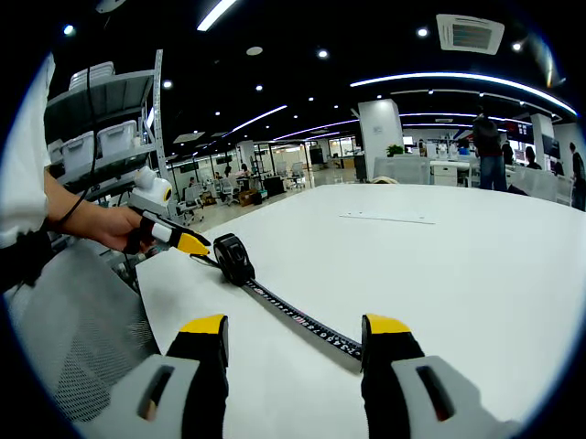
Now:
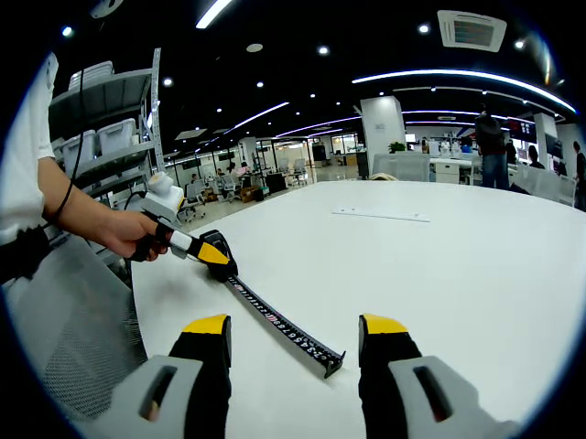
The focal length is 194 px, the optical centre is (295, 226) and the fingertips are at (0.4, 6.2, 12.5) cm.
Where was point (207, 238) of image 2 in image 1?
[223, 242]
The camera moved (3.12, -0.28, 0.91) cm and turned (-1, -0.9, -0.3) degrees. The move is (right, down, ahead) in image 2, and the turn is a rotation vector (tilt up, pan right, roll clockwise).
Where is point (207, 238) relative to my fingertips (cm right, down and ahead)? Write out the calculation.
Same point in image 1: (223, 242)
Lens distortion: too large to triangulate
Depth ~ 32.1 cm
Right of the camera ~ -15.8 cm
Down from the camera ~ 2.1 cm
Offset = (right, down, depth) - fingertips = (-15.8, 2.1, 32.1) - (0.4, 6.2, 12.5) = (-16.2, -4.1, 19.6) cm
Between the fingers? no
